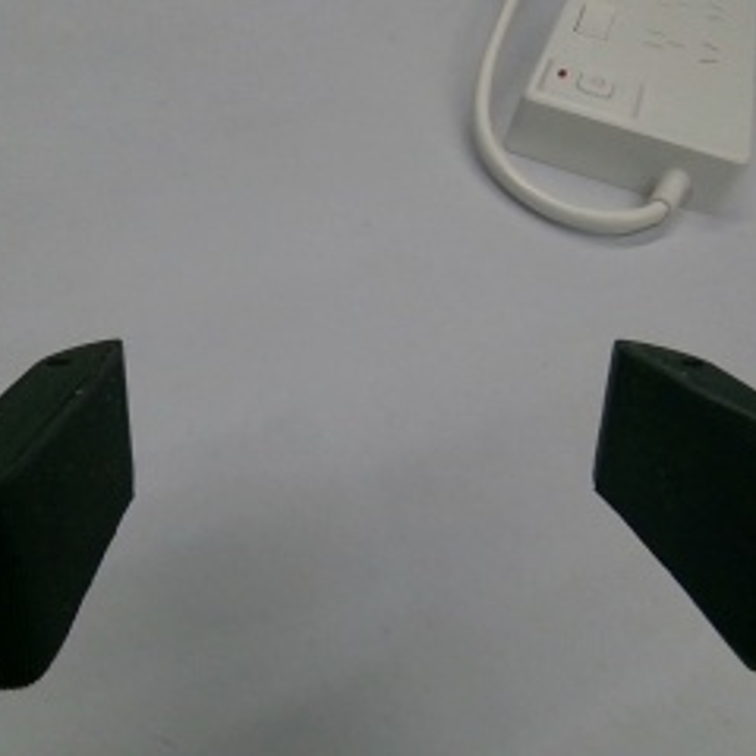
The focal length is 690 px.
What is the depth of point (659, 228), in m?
0.256
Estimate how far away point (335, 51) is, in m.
0.315
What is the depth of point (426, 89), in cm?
30.1
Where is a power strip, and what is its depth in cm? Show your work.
Location: (634, 111)
Edges: (547, 52), (750, 111)
Apparent size = sqrt((750 - 547)**2 + (111 - 52)**2) = 211 px
Real size ~ 8.2 cm
Depth = focal length * real size / apparent size = 690 * 8.2 / 211 = 26.8 cm
